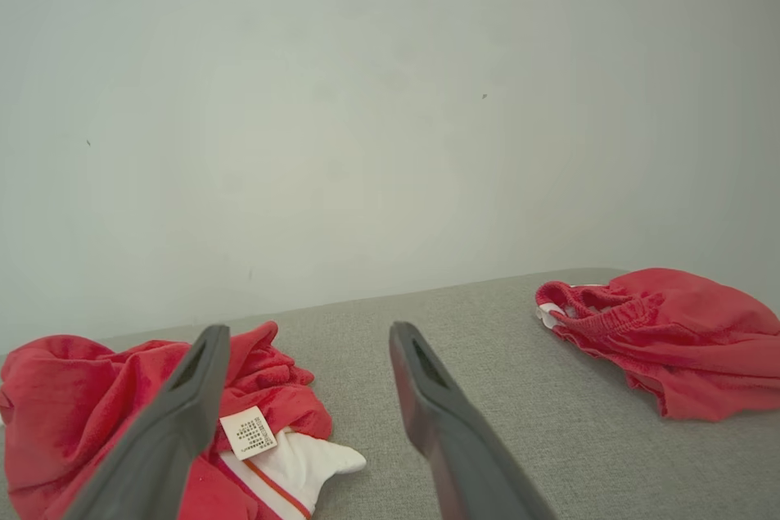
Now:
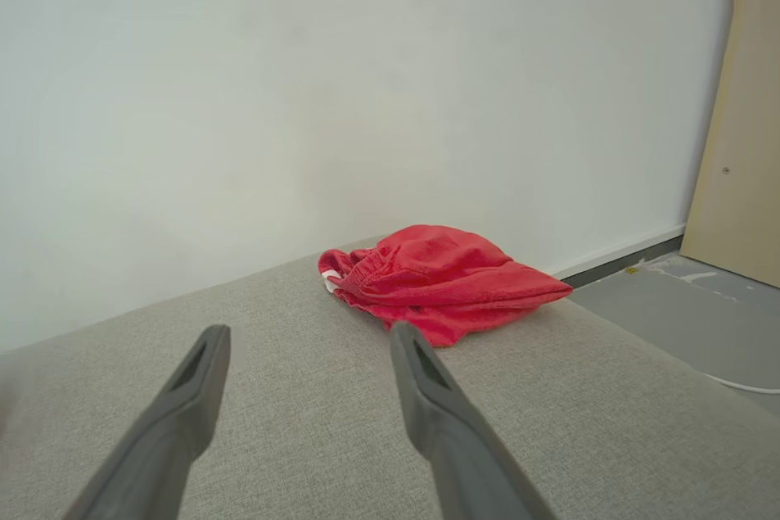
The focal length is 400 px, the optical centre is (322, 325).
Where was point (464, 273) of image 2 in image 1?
[735, 337]
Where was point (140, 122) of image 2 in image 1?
[350, 128]
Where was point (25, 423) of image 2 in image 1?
hidden
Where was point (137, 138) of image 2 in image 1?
[343, 143]
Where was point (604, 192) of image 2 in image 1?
out of view
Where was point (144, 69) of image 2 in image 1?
[365, 77]
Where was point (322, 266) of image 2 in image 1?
[540, 297]
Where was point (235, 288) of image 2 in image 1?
[425, 303]
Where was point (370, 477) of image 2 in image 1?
out of view
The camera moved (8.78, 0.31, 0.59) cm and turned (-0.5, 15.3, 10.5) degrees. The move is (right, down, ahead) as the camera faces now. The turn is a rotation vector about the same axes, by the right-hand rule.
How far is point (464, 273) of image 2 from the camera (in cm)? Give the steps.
Same point in image 1: (735, 337)
Lens distortion: too large to triangulate
Depth ≈ 32.1 cm
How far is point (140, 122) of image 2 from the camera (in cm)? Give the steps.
Same point in image 1: (350, 128)
Lens distortion: small
Without the rotation = (350, 128) rotated by (0.5, -15.3, -10.5) degrees = (204, 126)
Disparity in x = 204 − 140 = 64 px
Pixels from centre = 204 − 322 = -118 px
Depth = (focal length × move right − pixels from centre × move ahead) / disparity = (400 × 8.78 − (-118) × 0.59) / 64 = (3512 − (-69.62)) / 64 = 3581.62 / 64 = 56.0 cm
